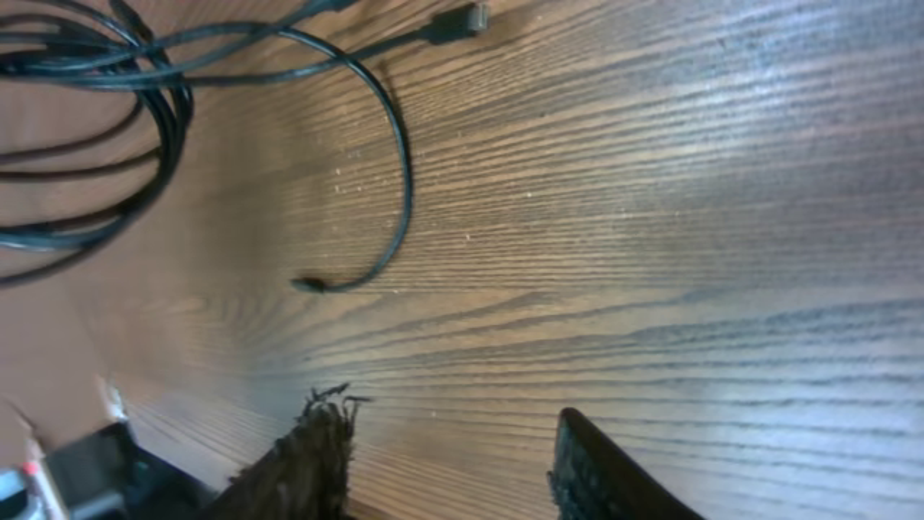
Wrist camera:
The separation between the fingertips and the small plug near (x=456, y=23) measures 178 mm.
